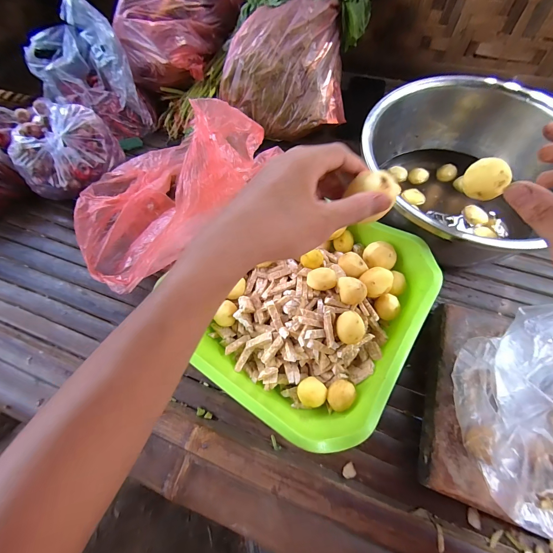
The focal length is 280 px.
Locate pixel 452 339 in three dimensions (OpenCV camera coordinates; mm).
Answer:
(225, 82, 354)

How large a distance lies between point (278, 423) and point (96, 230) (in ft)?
1.150

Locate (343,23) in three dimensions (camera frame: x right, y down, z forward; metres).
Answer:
(0.116, -0.435, 0.504)

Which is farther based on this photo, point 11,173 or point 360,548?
point 11,173

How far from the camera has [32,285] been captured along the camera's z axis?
45.2 cm

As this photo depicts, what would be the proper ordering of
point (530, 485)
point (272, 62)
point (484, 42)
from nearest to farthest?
point (530, 485) < point (272, 62) < point (484, 42)

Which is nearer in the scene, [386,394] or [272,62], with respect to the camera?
[386,394]

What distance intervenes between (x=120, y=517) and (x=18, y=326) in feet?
2.391

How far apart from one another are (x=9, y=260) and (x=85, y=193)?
0.213m

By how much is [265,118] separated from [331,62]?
145mm

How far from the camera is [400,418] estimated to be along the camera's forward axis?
34.2 cm

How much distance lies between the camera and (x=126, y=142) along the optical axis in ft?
1.952

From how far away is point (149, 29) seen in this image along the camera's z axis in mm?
496

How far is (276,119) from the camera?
1.691 ft

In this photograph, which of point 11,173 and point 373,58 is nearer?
point 11,173

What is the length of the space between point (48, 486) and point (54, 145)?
477 mm

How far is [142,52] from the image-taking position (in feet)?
1.733

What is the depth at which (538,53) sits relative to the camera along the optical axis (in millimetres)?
560

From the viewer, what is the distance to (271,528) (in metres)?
0.300

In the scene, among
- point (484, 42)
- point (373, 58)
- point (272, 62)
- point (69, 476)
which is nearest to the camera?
point (69, 476)

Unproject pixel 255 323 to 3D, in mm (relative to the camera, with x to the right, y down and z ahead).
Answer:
(-26, 61, 354)

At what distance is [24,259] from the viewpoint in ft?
1.572

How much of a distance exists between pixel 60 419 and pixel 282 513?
0.872ft
